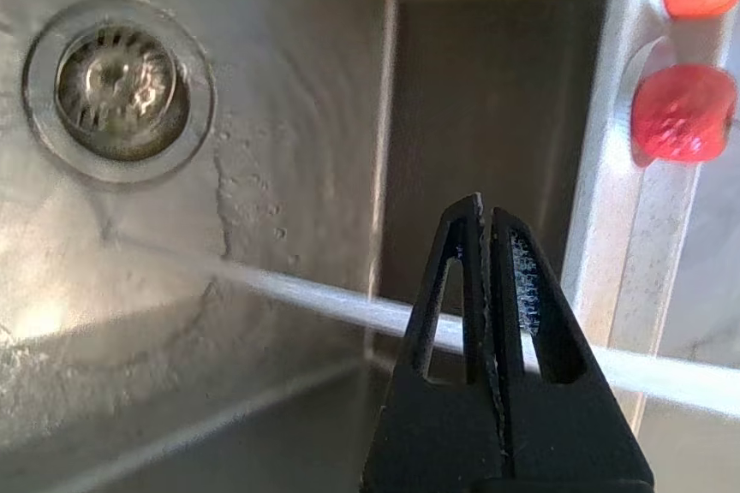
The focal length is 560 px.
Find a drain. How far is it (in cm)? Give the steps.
Location: (117, 81)
Opposite edges: (24, 90), (211, 90)
Size in the image = 211 − 24 = 187 px
True size ≈ 12.0 cm
Distance = focal length × true size ÷ size in the image = 560 × 12.0 ÷ 187 = 35.9 cm
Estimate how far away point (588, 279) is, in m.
0.472
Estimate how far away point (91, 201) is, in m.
0.365
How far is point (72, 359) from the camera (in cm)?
36.3
